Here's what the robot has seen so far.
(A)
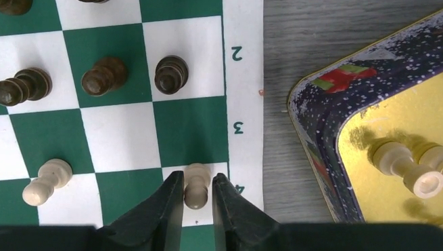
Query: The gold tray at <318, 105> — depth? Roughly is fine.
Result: 12 centimetres.
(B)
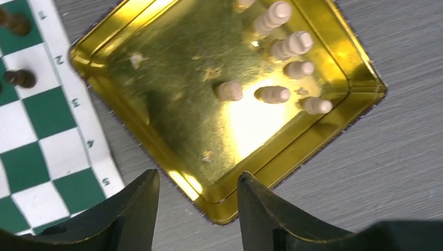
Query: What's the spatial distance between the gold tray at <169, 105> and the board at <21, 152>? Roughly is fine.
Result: 13 centimetres.
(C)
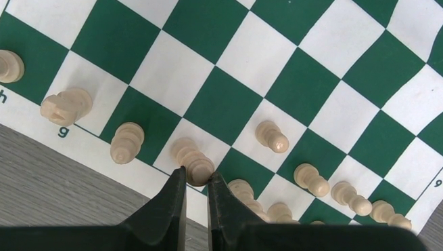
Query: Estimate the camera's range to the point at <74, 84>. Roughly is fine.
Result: 16 centimetres.
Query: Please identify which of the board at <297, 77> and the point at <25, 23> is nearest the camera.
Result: The point at <25, 23>.
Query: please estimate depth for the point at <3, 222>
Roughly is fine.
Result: 17 centimetres.
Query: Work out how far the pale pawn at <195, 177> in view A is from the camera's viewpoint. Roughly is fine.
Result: 15 centimetres.
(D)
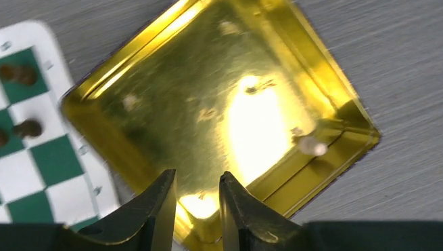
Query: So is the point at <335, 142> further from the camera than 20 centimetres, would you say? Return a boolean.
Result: True
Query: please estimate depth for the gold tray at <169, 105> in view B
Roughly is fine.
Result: 25 centimetres.
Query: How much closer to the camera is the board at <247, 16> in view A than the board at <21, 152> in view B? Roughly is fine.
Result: 10 centimetres.
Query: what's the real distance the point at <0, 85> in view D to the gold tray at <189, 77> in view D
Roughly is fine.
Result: 15 centimetres.
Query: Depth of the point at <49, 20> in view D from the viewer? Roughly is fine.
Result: 23 centimetres.
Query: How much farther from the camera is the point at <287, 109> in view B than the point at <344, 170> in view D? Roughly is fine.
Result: 5 centimetres.
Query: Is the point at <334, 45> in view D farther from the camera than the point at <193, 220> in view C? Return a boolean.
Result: True
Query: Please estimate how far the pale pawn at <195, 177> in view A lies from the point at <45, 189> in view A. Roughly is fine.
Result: 7 centimetres.
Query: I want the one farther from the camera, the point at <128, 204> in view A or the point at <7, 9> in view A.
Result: The point at <128, 204> in view A.
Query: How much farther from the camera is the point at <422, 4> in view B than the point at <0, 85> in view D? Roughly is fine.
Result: 5 centimetres.
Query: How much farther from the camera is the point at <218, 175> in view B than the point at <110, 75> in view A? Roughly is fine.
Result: 15 centimetres.
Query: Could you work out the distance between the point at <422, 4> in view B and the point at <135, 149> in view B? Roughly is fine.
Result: 29 centimetres.
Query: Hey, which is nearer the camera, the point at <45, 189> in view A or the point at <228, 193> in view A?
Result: The point at <228, 193> in view A.
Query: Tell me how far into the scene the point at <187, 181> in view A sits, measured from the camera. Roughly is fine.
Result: 15 centimetres.
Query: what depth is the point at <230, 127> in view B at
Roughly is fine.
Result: 26 centimetres.
